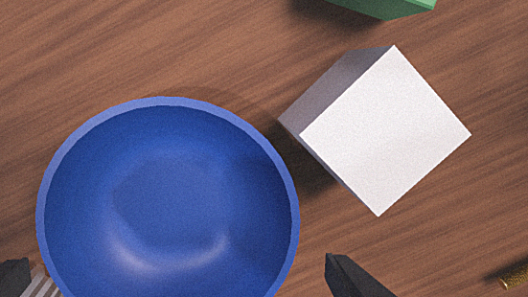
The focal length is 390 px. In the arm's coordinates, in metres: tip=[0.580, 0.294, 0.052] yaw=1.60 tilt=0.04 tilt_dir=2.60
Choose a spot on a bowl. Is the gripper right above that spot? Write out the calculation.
Bowl: at (168, 219)
Going straight down, the gripper lands at: (186, 200)
Offset right in the picture ≈ -0.008 m
Offset up in the picture ≈ -0.008 m
Picture right, in the arm's axes = (cos(yaw), sin(yaw)) = (cos(1.60), sin(1.60)) = (-0.029, 1.000)
Picture up, in the arm's axes = (-sin(yaw), cos(yaw)) = (-1.000, -0.029)
Move = offset right · picture right + offset up · picture up = -0.008 · (-0.029, 1.000) + (-0.008) · (-1.000, -0.029) = (0.008, -0.008) m
Target = tip + move = (0.580, 0.294) + (0.008, -0.008) = (0.588, 0.286) m
Length of the move = √(0.008² + (-0.008)²) = 0.011 m
Lined up (within 0.02 m)? 0.011 < 0.02, so yes
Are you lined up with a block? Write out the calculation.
Block: at (375, 125)
Going straight down, the gripper lands at: (186, 200)
Offset right in the picture ≈ 0.060 m
Offset up in the picture ≈ 0.036 m
Picture right, in the arm's axes = (cos(yaw), sin(yaw)) = (cos(1.60), sin(1.60)) = (-0.029, 1.000)
Picture up, in the arm's axes = (-sin(yaw), cos(yaw)) = (-1.000, -0.029)
Move = offset right · picture right + offset up · picture up = 0.060 · (-0.029, 1.000) + 0.036 · (-1.000, -0.029) = (-0.038, 0.059) m
Target = tip + move = (0.580, 0.294) + (-0.038, 0.059) = (0.542, 0.353) m
Length of the move = √((-0.038)² + 0.059²) = 0.070 m
Lined up (within 0.02 m)? 0.070 ≥ 0.02, so no
